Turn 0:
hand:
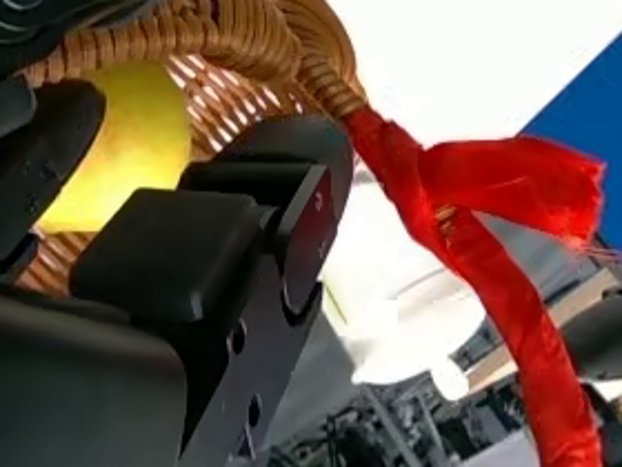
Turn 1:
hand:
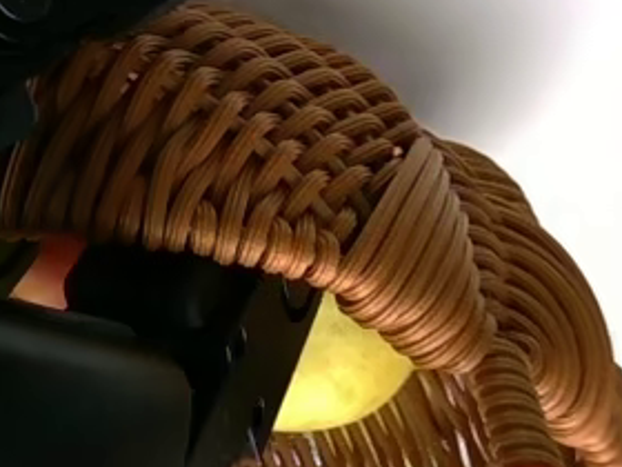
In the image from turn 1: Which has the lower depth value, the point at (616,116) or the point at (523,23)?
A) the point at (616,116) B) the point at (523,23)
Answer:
B) the point at (523,23)
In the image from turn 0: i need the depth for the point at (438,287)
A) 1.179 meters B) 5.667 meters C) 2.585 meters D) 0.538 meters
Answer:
D) 0.538 meters
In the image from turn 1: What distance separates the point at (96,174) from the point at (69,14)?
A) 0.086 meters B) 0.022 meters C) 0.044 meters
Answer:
B) 0.022 meters
